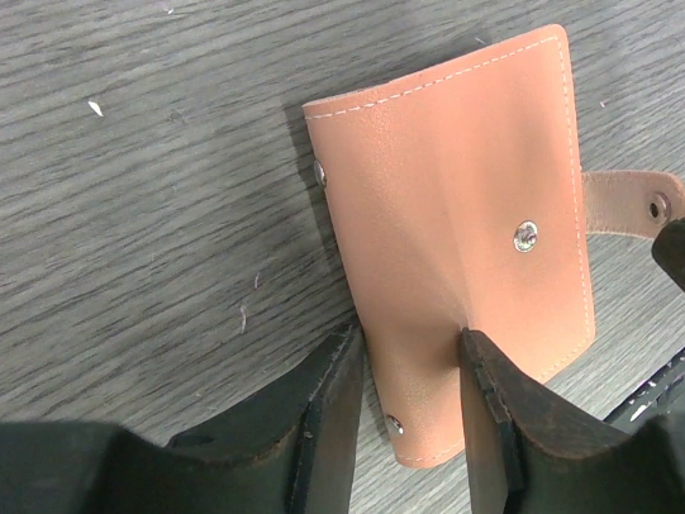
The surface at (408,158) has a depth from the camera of 0.13 metres.
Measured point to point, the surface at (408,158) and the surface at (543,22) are 0.08 metres apart.
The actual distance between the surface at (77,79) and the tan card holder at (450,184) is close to 0.08 metres.
